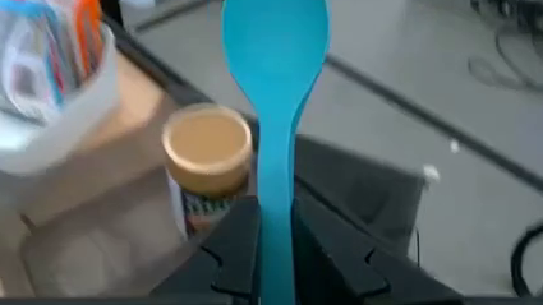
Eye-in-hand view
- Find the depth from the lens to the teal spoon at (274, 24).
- approx. 129 millimeters
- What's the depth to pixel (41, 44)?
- approx. 348 millimeters
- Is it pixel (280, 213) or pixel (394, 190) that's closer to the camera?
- pixel (280, 213)
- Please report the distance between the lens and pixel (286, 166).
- approx. 108 millimeters
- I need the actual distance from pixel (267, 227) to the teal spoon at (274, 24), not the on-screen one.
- approx. 66 millimeters
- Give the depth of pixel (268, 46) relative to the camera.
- approx. 127 millimeters
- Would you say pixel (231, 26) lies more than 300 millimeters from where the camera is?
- no
